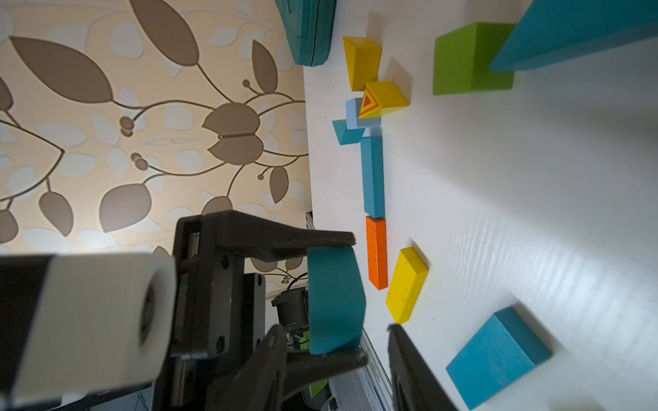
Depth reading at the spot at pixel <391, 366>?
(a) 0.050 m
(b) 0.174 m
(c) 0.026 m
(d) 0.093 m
d
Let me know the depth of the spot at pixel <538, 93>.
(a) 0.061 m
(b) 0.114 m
b
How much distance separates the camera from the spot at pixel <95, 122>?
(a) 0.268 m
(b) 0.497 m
b
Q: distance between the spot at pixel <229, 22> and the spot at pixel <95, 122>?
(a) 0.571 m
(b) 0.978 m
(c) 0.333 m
c
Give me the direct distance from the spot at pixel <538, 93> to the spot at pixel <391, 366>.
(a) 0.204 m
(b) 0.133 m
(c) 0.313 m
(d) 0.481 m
b
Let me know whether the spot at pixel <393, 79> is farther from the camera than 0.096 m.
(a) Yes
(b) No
a
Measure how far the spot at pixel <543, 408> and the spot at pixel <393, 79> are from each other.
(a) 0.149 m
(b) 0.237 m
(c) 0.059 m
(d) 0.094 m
b
